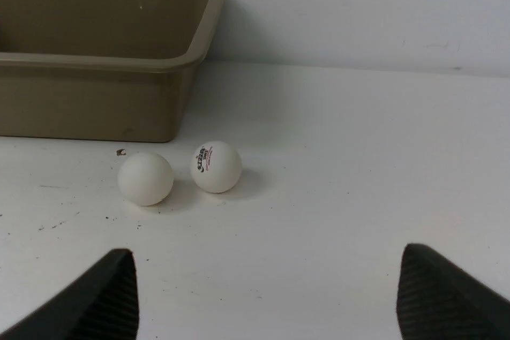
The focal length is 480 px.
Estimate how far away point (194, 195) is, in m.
0.39
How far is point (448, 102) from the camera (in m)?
0.52
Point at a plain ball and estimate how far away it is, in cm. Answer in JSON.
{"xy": [146, 173], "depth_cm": 35.1}
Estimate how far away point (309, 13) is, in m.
0.56
